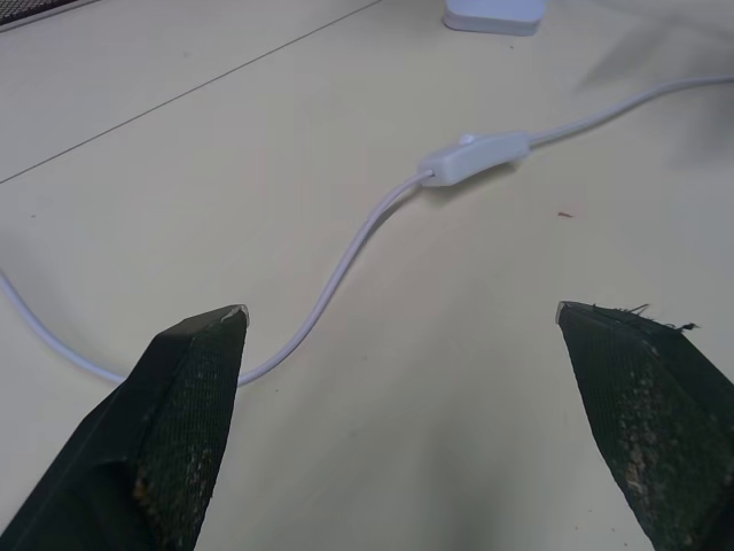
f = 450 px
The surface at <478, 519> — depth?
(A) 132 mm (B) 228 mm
A
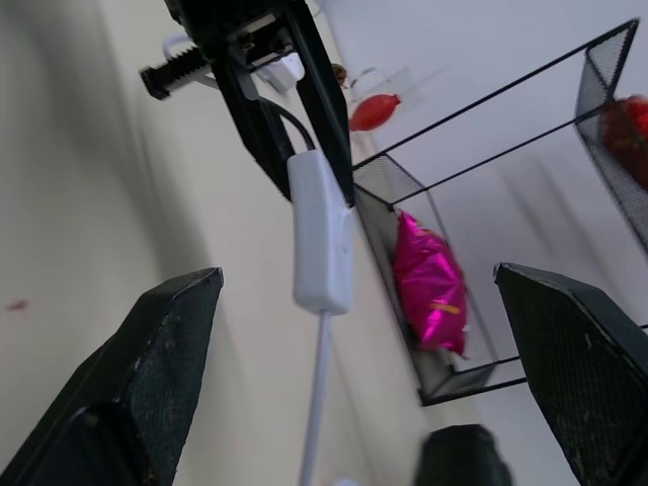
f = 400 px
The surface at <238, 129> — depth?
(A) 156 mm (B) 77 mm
A
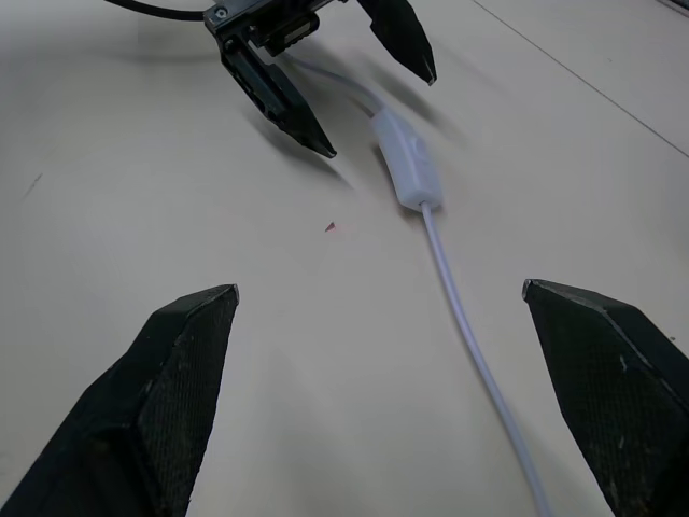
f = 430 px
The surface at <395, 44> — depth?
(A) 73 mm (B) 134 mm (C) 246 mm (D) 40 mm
C
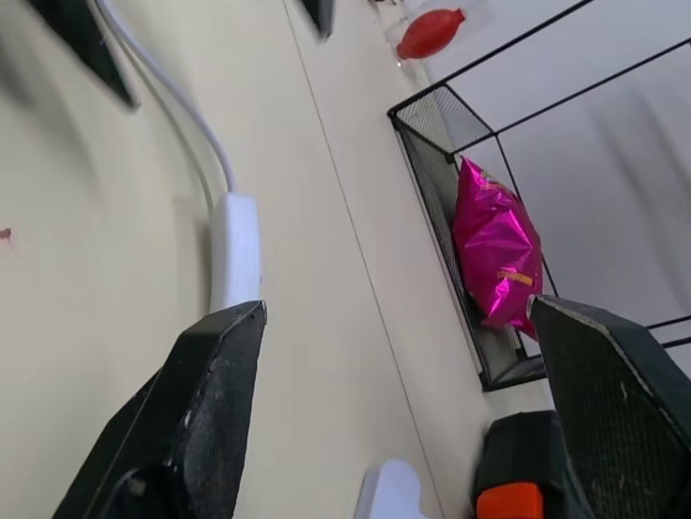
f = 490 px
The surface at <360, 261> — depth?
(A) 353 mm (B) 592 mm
A
